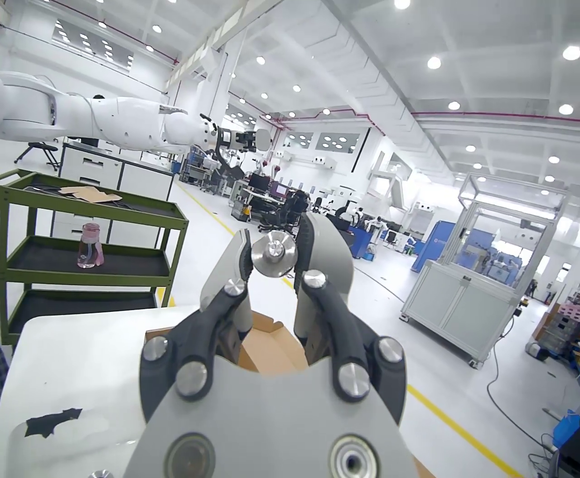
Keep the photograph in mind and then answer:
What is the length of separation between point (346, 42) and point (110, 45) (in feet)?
20.218

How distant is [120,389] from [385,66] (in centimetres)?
490.3

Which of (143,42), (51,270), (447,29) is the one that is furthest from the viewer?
(143,42)

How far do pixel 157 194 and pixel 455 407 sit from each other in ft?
8.883

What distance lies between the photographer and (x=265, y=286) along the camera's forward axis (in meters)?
2.196

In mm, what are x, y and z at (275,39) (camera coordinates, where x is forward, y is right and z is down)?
(3796, -185, -3501)

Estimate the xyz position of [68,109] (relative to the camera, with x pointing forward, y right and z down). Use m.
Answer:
(0.390, -0.428, -0.238)

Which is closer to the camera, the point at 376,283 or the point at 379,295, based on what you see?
the point at 379,295

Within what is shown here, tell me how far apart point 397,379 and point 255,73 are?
643.2 centimetres

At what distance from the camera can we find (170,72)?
6.007m

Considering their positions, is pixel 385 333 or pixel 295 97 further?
pixel 295 97

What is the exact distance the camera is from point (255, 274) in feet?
7.788

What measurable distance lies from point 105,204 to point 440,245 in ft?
17.529

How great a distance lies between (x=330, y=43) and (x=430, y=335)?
167.29 inches

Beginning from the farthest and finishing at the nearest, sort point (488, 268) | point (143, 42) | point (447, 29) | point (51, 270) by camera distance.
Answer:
point (143, 42)
point (447, 29)
point (488, 268)
point (51, 270)

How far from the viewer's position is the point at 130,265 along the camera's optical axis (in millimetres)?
1118

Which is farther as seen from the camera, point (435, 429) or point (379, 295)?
point (379, 295)

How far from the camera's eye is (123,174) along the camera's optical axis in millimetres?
1509

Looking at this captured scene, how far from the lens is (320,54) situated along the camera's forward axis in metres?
3.488

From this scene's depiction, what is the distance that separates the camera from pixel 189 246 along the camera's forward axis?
2.469 m

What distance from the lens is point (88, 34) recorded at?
15.609ft

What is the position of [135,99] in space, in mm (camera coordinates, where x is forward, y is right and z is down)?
(469, -341, -297)

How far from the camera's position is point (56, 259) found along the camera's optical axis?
0.928 m
